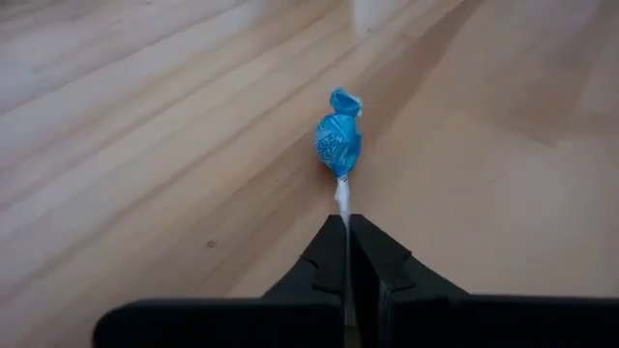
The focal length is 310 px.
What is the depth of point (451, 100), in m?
0.159
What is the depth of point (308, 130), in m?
0.143
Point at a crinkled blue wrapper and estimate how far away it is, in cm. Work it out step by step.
Position in the image: (336, 135)
Opposite edges: (338, 88), (338, 177)
Apparent span = 177 - 88 = 89 px
Real span ≈ 3.5 cm
Distance from the camera = focal length · real span / apparent span = 310 · 3.5 / 89 = 12.2 cm
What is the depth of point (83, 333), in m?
0.090
